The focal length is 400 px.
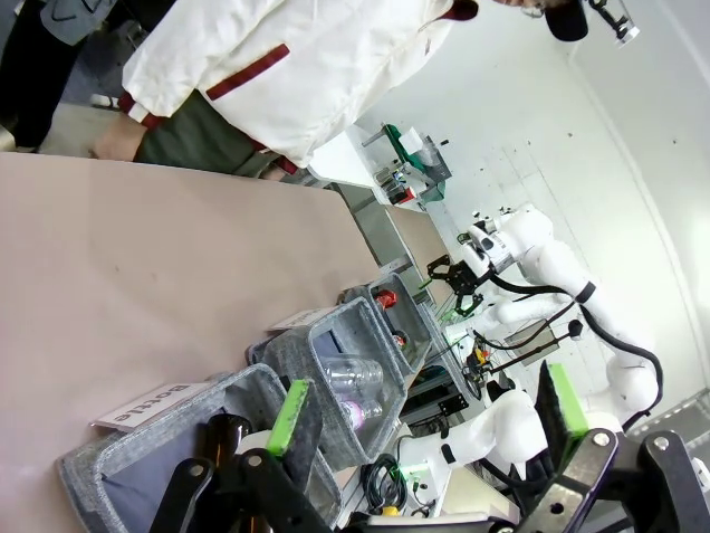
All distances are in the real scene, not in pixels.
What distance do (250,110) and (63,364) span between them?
49.4 cm

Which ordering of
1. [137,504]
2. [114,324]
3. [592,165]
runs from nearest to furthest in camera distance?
[137,504]
[114,324]
[592,165]

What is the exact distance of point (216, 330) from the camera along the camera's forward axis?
54.0cm

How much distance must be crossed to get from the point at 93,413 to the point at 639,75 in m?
3.877

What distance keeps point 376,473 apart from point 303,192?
728 mm

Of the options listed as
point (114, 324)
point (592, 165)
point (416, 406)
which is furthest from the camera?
point (592, 165)

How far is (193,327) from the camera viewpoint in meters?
0.506

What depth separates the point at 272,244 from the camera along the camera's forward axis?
781 millimetres

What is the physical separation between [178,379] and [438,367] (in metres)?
1.927

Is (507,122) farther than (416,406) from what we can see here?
Yes

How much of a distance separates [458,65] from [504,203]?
4.215 ft

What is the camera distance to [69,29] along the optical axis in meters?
0.866

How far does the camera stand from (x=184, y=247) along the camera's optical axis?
0.561 metres

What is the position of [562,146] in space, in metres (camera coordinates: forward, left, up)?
(3.182, -1.842, 1.070)

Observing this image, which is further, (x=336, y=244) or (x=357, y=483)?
(x=336, y=244)

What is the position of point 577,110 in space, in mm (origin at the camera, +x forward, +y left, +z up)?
(3097, -2013, 1423)

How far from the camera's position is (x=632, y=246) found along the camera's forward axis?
9.691ft

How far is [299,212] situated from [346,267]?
188mm

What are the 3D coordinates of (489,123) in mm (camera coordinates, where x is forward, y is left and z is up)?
(3428, -1233, 1315)

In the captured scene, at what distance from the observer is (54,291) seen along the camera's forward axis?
1.131ft

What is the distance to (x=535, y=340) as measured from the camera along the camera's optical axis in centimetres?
233.9

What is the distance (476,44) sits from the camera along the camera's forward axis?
2853 mm
